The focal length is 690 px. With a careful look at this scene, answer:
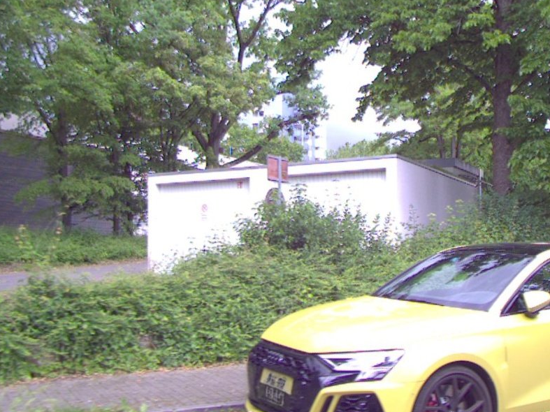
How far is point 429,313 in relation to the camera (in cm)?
449

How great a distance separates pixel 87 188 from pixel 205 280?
2374 cm

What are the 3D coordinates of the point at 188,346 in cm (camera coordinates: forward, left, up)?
(773, 96, -151)

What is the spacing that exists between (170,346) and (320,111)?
2696 cm

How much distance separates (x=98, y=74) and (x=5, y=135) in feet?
25.5

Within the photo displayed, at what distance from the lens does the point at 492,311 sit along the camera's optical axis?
460cm

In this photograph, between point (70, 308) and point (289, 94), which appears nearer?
point (70, 308)

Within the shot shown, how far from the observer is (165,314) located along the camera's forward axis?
7803mm

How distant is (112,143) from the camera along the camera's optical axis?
29.0m

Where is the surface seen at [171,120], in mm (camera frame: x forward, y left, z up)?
(27983, 4097, 3289)

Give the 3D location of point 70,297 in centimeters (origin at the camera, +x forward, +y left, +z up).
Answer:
(751, 218, -94)

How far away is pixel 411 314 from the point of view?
449cm

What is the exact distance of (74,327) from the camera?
725 cm

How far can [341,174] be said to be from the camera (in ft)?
49.2

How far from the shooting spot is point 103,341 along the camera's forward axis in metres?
7.40

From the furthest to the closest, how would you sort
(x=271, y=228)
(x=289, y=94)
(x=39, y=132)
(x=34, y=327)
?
(x=289, y=94) > (x=39, y=132) > (x=271, y=228) > (x=34, y=327)

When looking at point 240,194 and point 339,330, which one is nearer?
point 339,330

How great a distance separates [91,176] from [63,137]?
3.70m

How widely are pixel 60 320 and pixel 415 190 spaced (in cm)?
1000

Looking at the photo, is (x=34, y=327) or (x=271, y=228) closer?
(x=34, y=327)

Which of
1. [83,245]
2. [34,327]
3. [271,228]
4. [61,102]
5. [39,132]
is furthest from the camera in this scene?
[39,132]

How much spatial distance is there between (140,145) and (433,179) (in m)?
17.8

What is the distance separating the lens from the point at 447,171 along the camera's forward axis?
17764 mm
